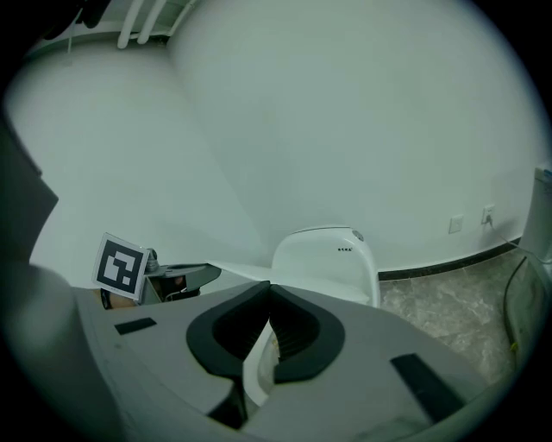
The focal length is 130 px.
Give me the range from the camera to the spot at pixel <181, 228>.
0.579m
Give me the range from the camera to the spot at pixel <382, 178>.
0.429m
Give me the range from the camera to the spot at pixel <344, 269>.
0.364m
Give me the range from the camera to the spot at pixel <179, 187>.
0.597m
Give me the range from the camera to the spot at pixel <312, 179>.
0.594m
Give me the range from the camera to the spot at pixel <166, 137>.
0.539m
